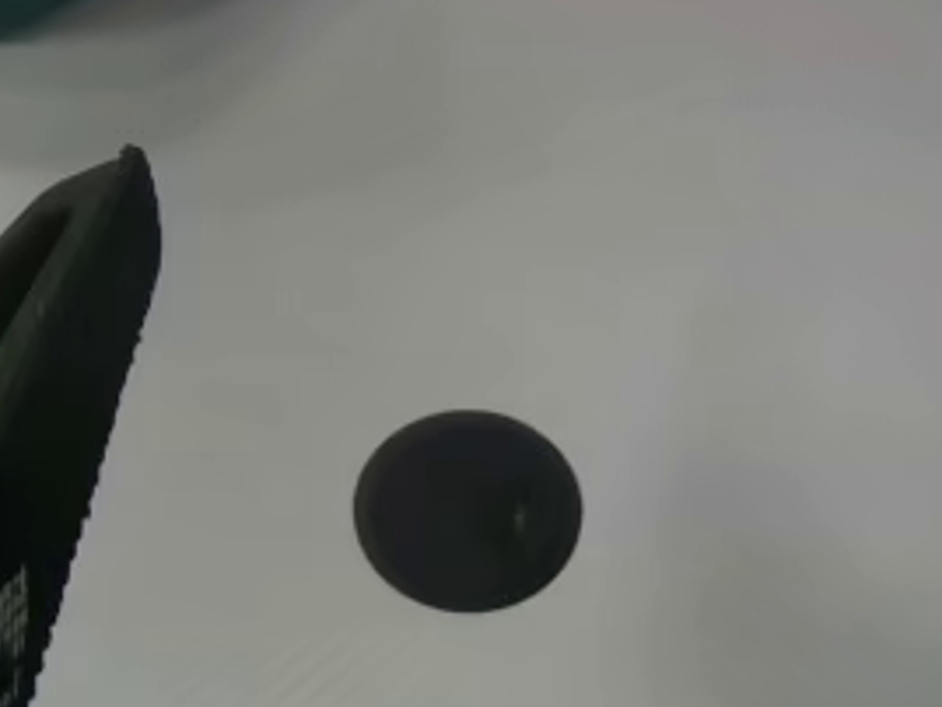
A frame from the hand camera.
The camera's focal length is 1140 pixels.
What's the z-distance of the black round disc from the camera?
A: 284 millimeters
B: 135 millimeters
A

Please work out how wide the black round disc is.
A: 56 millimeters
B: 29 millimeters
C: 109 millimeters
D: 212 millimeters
A

